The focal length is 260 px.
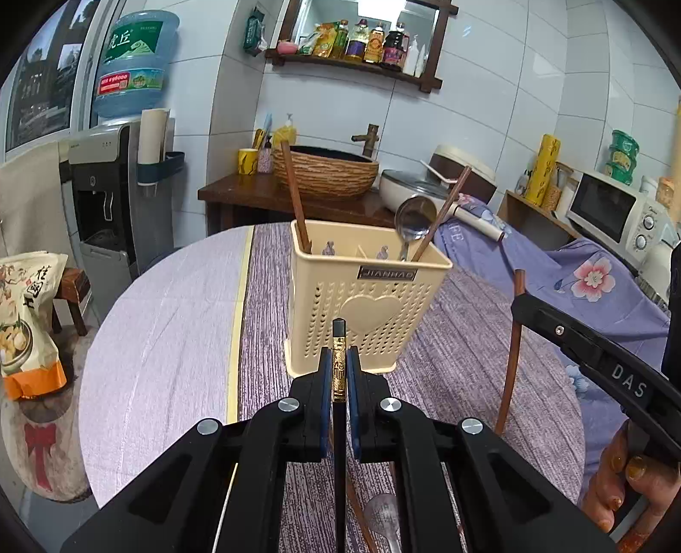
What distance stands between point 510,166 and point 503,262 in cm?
71.0

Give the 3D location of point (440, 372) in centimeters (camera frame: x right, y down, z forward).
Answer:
(13.3, 12.6, 31.4)

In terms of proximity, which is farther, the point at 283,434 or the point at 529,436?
the point at 529,436

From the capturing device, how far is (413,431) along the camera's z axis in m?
0.064

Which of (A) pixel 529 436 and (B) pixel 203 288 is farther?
(B) pixel 203 288

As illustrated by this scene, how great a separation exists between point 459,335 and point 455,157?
0.781 meters

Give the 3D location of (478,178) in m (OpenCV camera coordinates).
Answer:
(0.543, -0.390, 0.888)

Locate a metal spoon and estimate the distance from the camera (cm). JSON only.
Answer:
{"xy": [414, 216], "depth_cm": 25.6}

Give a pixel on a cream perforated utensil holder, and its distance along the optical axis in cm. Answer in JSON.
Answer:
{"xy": [367, 298], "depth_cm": 22.2}

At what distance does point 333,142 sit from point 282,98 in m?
0.326

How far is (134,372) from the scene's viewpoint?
0.214 m

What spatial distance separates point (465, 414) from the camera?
26.0cm

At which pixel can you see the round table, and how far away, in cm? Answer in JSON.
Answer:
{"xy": [170, 323], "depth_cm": 28.7}

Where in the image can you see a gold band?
(338, 353)

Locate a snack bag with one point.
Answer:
[24,315]

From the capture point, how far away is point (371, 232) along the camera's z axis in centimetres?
26.6

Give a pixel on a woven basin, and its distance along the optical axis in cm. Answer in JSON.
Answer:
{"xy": [328, 169], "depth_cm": 74.9}

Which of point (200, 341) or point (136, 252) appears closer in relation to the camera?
point (200, 341)

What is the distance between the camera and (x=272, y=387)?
0.255m

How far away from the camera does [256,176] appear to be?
0.983 meters

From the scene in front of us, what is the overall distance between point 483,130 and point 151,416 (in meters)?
1.443

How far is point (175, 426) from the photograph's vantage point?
184 mm

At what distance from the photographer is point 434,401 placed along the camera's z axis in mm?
273
